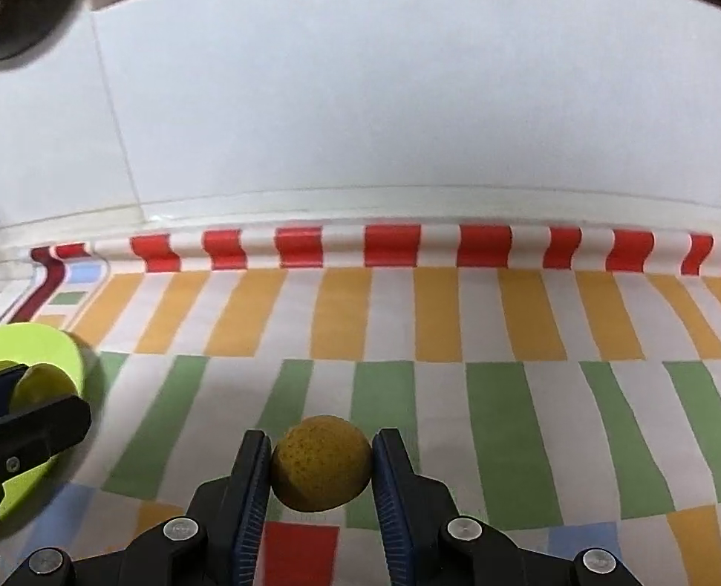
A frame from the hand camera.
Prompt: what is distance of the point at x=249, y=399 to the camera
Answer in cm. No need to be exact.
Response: 27cm.

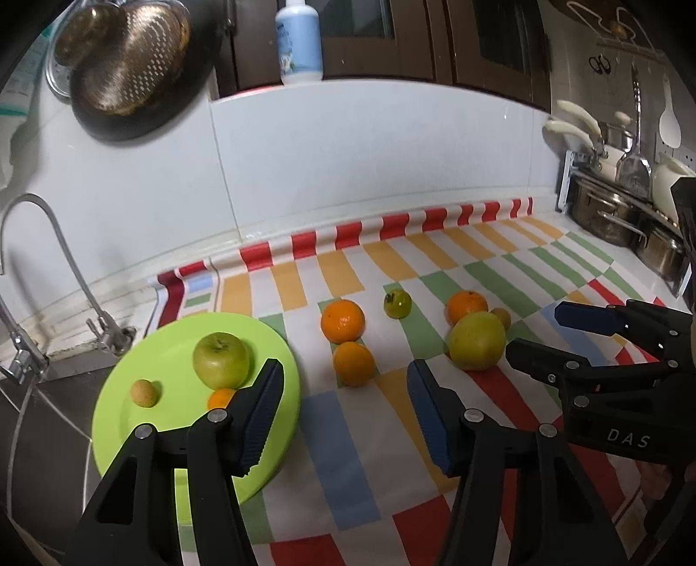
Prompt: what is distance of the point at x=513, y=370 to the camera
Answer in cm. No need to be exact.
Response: 20cm.

